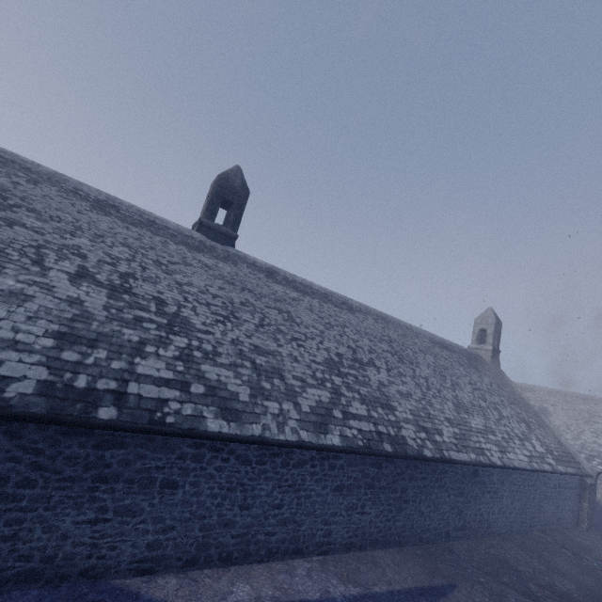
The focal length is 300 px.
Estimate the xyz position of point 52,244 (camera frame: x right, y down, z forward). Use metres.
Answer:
(-6.81, -1.56, 8.23)

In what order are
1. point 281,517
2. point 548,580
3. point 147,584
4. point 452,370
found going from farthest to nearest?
point 452,370, point 548,580, point 281,517, point 147,584

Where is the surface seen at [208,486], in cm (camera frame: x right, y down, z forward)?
(-208, 418, 677)

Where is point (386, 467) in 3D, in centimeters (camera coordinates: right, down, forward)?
(271, 532, 959)

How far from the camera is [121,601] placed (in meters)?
5.40

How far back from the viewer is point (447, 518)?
36.4 feet

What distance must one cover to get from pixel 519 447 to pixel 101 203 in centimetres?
2184

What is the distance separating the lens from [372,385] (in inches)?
466

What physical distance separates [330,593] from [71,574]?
5.37 meters

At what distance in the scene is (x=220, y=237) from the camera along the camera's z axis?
13.6 m

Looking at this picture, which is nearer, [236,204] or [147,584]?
[147,584]

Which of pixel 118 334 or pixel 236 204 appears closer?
pixel 118 334

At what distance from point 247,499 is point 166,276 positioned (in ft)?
23.1

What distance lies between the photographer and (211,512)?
267 inches

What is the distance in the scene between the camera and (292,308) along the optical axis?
1321 centimetres

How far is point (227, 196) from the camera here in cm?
1398

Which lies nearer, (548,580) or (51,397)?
(51,397)

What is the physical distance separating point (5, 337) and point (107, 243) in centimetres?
462

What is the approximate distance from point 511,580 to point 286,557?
300 inches

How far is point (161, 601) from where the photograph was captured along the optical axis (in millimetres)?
5605

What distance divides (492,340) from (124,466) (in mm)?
25790

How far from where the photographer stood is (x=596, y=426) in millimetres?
26984

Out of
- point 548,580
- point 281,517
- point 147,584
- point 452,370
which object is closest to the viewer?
point 147,584
